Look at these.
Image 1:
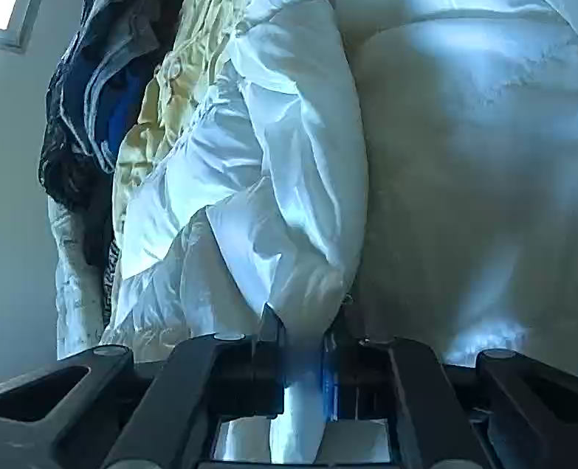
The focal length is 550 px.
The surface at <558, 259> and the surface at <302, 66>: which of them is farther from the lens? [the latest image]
The surface at <302, 66>.
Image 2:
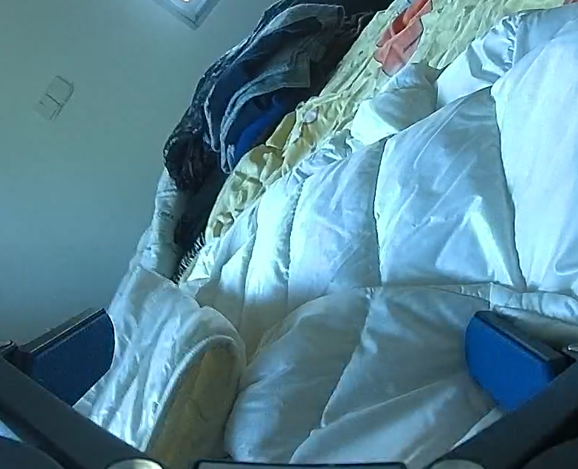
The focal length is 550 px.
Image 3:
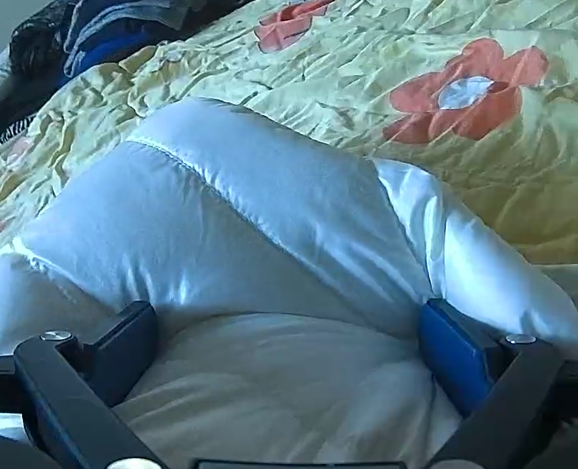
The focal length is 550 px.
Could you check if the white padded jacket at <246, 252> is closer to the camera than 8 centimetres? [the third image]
No.
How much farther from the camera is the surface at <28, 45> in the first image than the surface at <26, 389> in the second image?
177.4 centimetres.
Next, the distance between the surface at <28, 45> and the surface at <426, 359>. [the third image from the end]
Approximately 216.5 centimetres.
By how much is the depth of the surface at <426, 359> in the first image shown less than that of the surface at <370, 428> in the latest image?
2.6 centimetres.
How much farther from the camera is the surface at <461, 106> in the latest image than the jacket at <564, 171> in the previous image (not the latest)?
14.9 centimetres.
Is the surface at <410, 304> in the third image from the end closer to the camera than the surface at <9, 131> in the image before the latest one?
Yes.
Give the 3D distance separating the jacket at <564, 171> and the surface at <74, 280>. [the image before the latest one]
Approximately 229.9 centimetres.
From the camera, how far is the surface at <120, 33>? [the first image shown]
Approximately 63.4 centimetres.
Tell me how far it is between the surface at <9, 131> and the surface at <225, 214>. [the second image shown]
Approximately 176.7 centimetres.
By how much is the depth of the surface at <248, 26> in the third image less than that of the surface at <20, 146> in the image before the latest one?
141.7 centimetres.
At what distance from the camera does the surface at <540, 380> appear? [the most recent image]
Approximately 8.0 centimetres.
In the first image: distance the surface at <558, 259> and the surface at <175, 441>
Approximately 8.1 centimetres.
